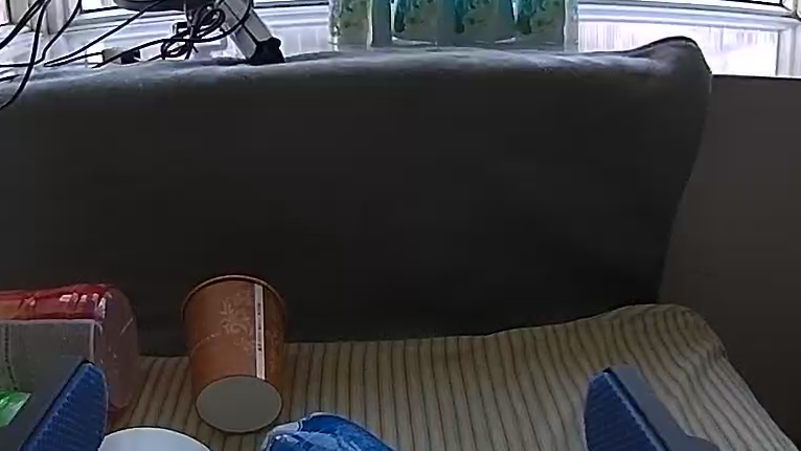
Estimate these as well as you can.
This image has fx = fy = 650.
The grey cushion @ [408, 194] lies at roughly 47.3 centimetres from the camera.
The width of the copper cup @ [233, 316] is 5.8 centimetres.
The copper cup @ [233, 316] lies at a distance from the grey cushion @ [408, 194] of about 16.0 centimetres.
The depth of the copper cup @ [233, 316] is 39.4 centimetres.
